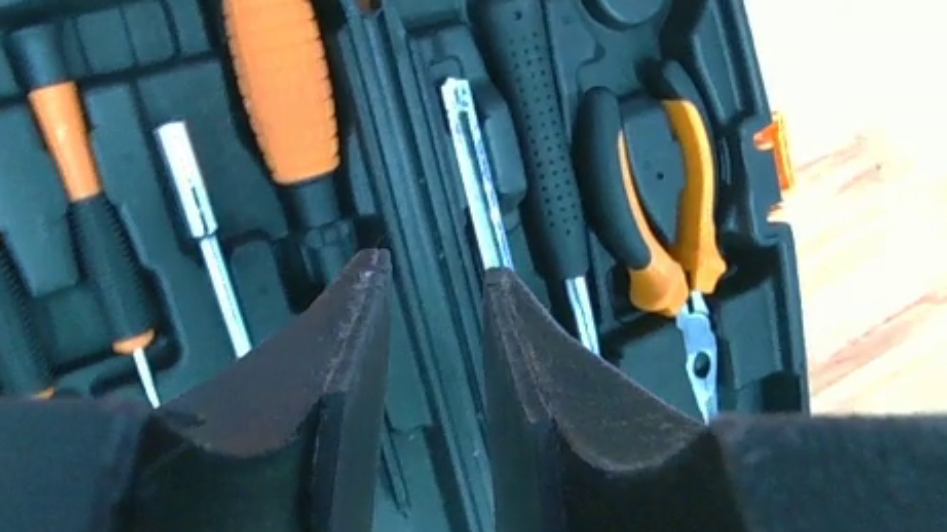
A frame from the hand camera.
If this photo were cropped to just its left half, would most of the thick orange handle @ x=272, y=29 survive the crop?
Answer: yes
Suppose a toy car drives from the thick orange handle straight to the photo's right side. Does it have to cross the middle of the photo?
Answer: yes
